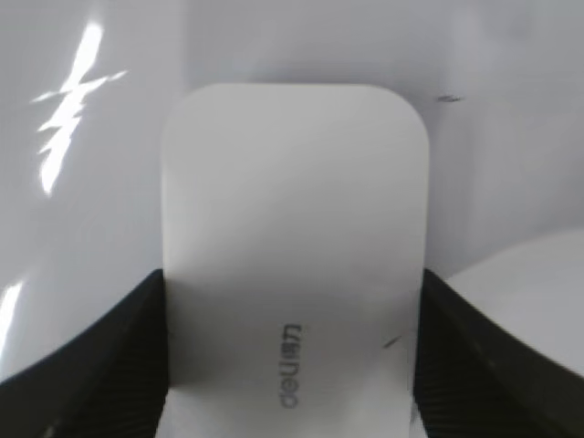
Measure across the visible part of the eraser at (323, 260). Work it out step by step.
Real size ≈ 6.0 cm
Opposite edges: (163, 260), (423, 260)
Size in pixels = 423 - 163 = 260 px
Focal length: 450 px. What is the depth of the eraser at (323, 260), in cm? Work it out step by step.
Depth = focal length · real size / size in pixels = 450 · 6.0 / 260 = 10.4 cm
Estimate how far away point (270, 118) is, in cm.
9.9
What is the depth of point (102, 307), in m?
0.150
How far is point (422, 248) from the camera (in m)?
0.103
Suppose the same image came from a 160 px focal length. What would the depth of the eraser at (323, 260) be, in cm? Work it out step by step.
Depth = focal length · real size / size in pixels = 160 · 6.0 / 260 = 3.7 cm
